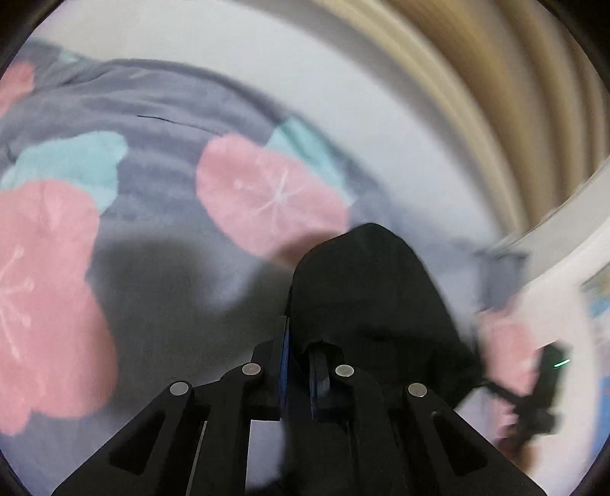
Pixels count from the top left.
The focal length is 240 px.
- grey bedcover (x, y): [152, 286]
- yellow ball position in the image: not in this picture
